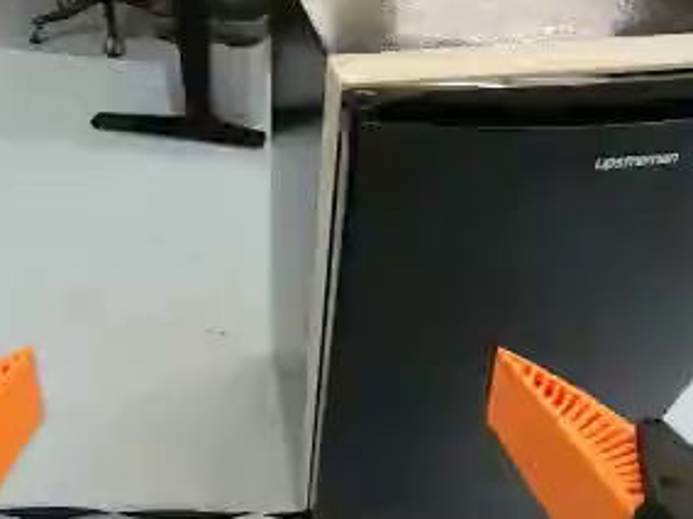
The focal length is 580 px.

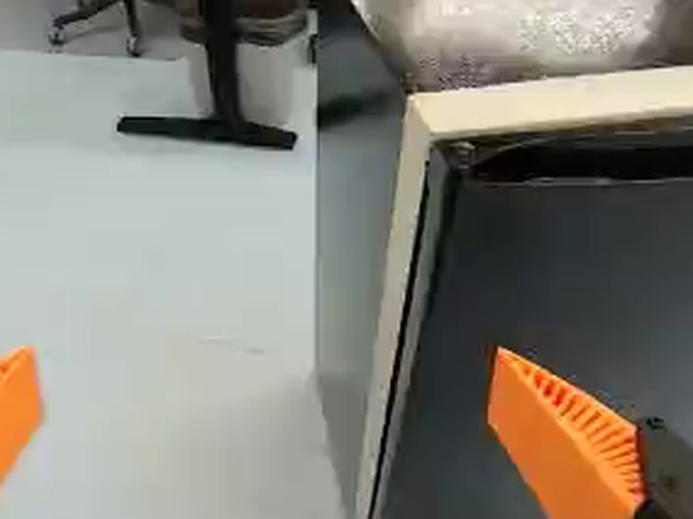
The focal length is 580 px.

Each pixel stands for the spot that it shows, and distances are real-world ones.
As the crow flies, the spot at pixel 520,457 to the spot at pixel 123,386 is 1085 millimetres.
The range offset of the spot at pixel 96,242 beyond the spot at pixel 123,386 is 289 millimetres.
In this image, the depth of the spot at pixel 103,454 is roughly 1020 millimetres.
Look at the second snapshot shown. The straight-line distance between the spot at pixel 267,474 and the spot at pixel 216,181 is 862 millimetres.
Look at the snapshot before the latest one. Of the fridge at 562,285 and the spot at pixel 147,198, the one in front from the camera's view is the fridge at 562,285.
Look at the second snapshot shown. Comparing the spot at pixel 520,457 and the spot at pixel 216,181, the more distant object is the spot at pixel 216,181.
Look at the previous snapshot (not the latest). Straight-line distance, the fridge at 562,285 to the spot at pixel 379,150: 257 millimetres.
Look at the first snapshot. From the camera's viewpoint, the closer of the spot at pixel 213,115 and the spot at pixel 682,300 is the spot at pixel 682,300.
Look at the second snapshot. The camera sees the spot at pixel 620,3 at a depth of 511 millimetres.
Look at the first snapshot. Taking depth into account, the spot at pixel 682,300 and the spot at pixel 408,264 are 315 millimetres apart.
